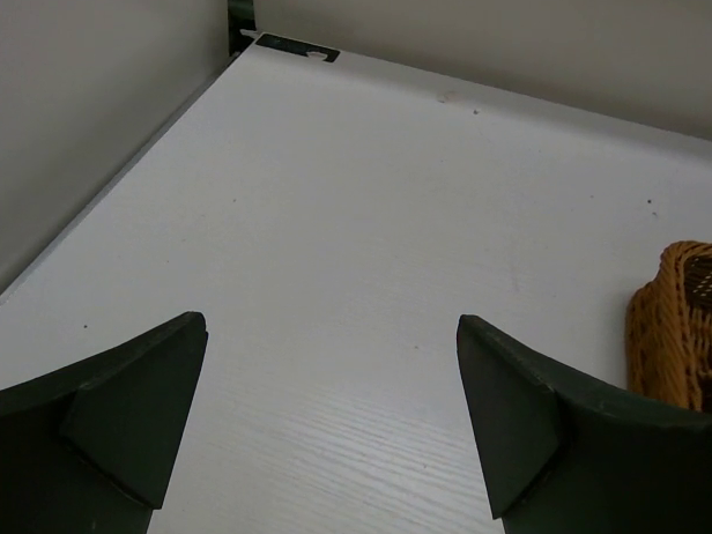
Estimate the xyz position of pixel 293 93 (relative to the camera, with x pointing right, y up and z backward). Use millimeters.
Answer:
(-74, 203, -530)

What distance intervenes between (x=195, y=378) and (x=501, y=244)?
1.088 ft

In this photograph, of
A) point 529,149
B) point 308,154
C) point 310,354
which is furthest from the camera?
point 529,149

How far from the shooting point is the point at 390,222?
0.417m

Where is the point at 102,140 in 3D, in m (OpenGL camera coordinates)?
(-0.260, 0.130, -0.457)

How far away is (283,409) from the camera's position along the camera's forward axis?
302mm

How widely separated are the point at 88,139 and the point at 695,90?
66.9cm

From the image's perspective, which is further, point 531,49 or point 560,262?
point 531,49

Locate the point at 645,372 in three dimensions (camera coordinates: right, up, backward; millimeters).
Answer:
(205, -75, -322)

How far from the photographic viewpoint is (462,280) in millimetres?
384

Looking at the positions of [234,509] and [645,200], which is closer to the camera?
[234,509]

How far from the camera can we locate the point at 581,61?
54.6 cm

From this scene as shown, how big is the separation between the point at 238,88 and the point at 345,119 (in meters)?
0.134

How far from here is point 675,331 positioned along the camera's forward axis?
29.9 centimetres

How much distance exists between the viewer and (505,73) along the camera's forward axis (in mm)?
581

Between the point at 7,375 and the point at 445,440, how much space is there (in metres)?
0.298

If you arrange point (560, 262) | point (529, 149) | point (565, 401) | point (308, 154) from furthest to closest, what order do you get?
point (529, 149) > point (308, 154) > point (560, 262) > point (565, 401)

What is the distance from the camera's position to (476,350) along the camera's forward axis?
4.97 inches

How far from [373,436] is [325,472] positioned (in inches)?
1.53

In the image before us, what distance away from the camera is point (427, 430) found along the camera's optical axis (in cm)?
30.3

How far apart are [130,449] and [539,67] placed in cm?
61.2

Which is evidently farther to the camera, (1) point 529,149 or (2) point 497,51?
(2) point 497,51

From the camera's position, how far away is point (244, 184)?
430 millimetres
